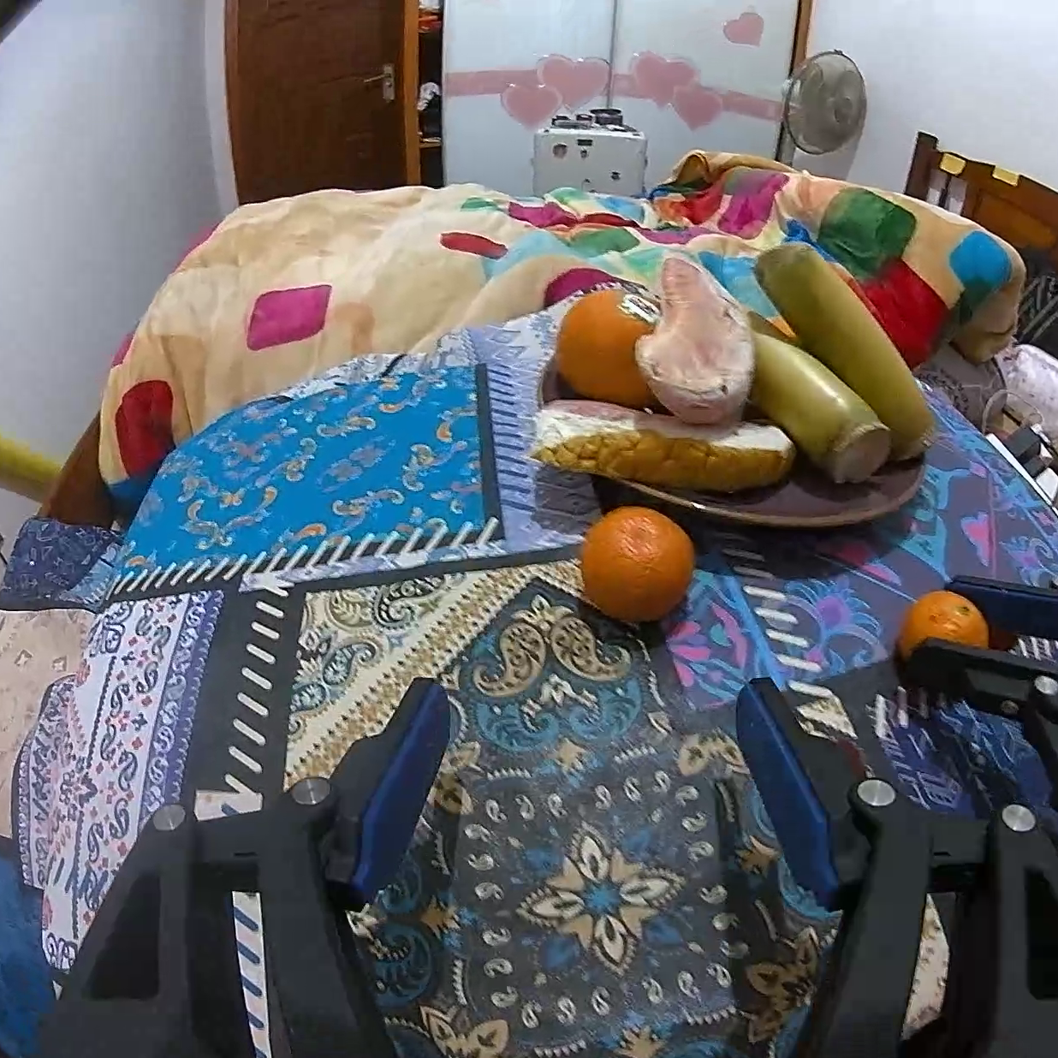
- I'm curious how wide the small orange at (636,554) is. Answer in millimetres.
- My estimate is 34 millimetres.
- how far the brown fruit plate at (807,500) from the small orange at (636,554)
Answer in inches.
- approx 3.7 inches
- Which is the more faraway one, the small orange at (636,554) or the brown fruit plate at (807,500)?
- That's the brown fruit plate.
